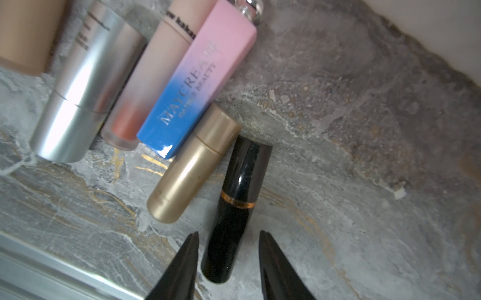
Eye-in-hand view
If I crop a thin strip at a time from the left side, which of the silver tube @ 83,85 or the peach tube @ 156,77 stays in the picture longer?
the peach tube
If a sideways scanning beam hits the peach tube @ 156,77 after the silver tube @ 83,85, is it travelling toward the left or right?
right
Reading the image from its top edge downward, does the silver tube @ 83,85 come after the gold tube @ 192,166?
no
